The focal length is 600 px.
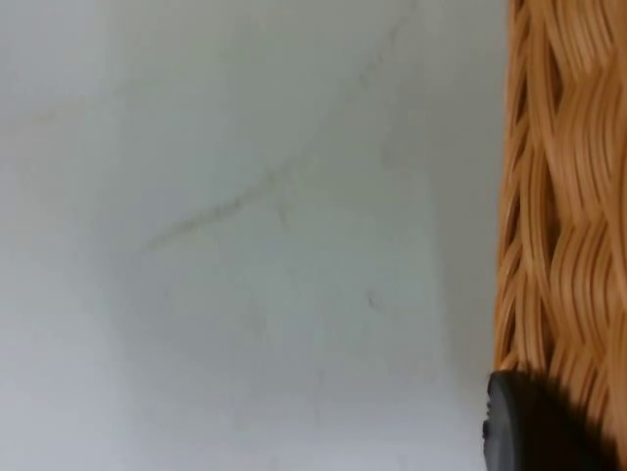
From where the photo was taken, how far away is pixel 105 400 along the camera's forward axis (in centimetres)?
20.8

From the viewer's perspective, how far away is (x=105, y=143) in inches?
8.09

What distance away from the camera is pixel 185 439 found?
8.50 inches

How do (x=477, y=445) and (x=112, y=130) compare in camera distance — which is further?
(x=477, y=445)

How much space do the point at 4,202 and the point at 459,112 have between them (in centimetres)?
17.0

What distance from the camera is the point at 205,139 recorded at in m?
0.21

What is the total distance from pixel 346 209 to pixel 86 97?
0.324 feet

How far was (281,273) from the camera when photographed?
223 millimetres

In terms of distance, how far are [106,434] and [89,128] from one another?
10.5 centimetres

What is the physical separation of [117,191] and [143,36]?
0.05 metres

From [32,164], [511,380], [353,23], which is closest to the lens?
[511,380]

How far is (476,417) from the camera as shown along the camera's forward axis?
0.25m

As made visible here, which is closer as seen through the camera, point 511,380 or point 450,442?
point 511,380

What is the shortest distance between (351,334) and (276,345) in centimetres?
2.9

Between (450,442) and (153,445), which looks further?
(450,442)

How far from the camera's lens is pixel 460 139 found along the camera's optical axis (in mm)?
241

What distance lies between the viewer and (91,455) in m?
0.21

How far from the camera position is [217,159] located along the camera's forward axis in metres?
0.22

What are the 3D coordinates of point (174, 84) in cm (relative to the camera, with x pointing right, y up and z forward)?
(-5.0, 5.6, 21.1)

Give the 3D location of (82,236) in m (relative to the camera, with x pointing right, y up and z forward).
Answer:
(-0.079, 0.003, 0.204)

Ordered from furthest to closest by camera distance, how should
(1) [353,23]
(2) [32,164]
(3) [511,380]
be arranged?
(1) [353,23], (2) [32,164], (3) [511,380]

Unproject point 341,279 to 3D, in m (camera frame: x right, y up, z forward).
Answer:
(0.009, -0.013, 0.229)

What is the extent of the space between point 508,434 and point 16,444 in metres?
0.16
